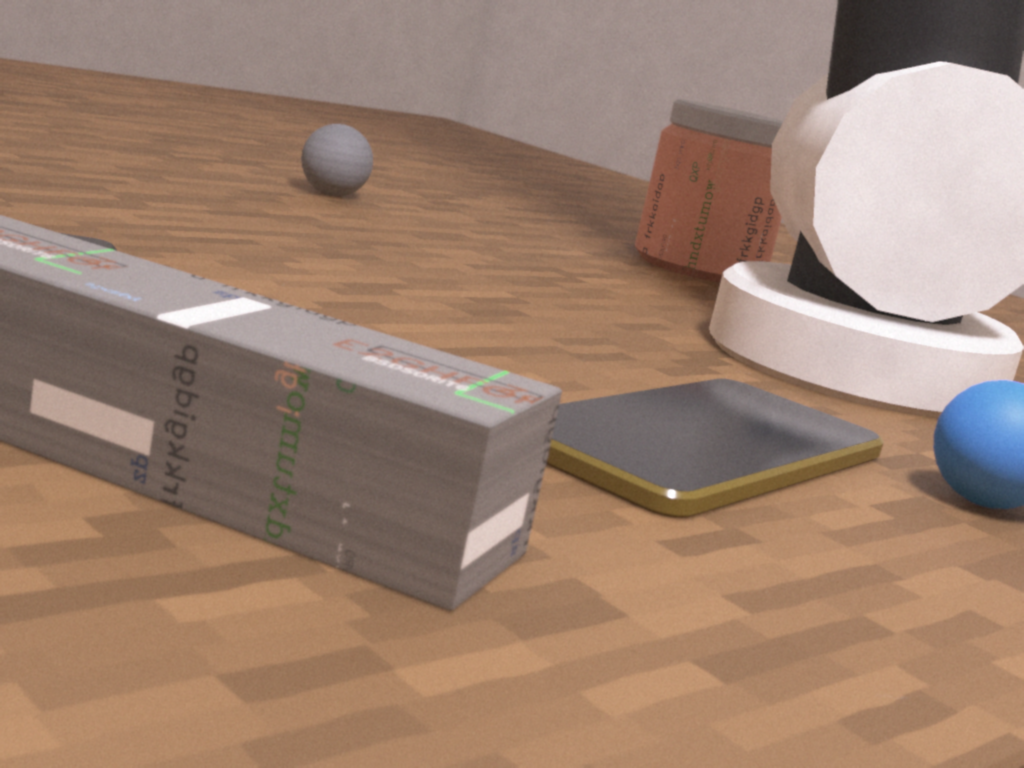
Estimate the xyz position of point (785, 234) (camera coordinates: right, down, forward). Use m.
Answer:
(0.224, -0.123, 1.100)

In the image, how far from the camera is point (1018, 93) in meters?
0.538

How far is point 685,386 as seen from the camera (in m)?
0.497

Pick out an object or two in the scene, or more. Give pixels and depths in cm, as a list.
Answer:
- phone [701,445]: 42.6 cm

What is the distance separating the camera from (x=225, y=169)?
823mm

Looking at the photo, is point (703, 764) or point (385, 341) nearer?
point (703, 764)

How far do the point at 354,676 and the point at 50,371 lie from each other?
0.119 metres

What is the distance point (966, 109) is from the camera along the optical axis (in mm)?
540

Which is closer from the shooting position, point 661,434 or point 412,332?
point 661,434

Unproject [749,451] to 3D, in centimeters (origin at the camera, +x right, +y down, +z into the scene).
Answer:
(7.6, 2.2, 43.1)

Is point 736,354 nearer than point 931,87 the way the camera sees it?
No

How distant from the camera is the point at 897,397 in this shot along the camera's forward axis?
0.559 metres

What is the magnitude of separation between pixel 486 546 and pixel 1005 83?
0.349 meters

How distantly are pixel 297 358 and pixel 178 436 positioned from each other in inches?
1.46

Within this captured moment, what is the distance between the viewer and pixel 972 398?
444mm

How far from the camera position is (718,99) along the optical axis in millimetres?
3737

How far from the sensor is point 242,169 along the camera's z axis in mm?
837

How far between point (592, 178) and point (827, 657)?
0.934 m
